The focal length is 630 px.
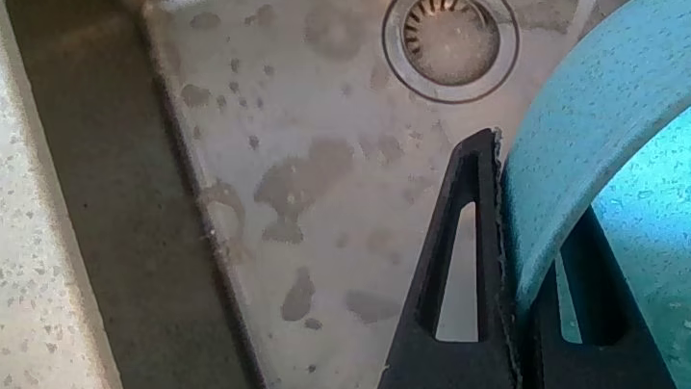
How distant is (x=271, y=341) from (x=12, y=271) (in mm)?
231

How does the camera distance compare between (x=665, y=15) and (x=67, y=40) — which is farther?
(x=67, y=40)

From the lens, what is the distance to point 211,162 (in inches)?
20.27

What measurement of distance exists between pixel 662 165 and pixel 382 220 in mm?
374

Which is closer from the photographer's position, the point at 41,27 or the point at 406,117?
the point at 41,27

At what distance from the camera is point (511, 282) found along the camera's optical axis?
9.1 centimetres

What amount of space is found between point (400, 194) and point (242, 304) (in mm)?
148

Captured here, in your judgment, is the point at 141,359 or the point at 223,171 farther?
the point at 223,171

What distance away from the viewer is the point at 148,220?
391mm

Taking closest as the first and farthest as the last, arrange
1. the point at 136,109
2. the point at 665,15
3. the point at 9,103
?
the point at 665,15, the point at 9,103, the point at 136,109

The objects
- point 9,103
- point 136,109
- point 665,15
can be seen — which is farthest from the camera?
point 136,109

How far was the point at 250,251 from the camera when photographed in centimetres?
50.2

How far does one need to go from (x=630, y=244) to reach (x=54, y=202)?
250 mm

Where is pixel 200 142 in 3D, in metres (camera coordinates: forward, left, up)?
(0.517, 0.111, 0.042)

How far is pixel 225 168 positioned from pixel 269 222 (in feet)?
0.18

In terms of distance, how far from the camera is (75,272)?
293 mm

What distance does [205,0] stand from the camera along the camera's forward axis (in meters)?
0.54

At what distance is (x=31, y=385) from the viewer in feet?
0.92

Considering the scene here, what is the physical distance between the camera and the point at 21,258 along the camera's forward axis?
29.1cm

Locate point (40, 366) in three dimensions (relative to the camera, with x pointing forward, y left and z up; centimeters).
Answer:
(28.3, 12.4, -7.1)

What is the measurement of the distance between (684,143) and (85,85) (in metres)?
0.33

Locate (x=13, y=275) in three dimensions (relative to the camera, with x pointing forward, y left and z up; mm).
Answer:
(289, 138, -34)

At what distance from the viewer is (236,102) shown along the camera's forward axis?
52.3 cm
